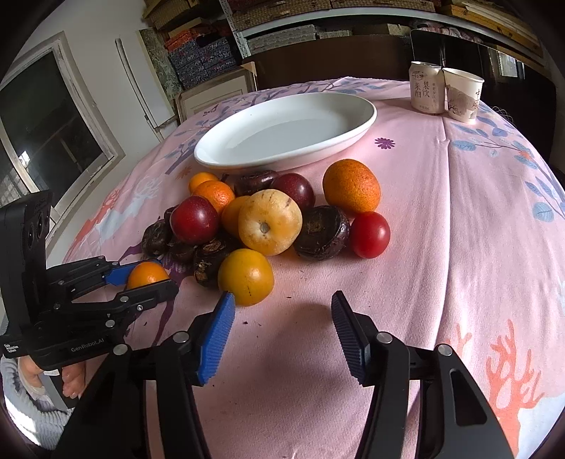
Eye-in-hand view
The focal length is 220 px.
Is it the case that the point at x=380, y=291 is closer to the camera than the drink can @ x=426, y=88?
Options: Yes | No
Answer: Yes
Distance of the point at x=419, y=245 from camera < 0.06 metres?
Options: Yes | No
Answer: No
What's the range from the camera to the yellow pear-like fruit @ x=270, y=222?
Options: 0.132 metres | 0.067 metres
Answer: 0.132 metres
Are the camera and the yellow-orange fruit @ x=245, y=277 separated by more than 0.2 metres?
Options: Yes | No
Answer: No
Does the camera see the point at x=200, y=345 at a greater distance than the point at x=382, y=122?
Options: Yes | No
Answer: No
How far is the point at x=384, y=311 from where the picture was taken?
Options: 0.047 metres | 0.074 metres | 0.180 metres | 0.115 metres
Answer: 0.115 metres
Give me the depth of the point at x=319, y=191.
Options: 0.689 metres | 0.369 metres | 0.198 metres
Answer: 0.198 metres
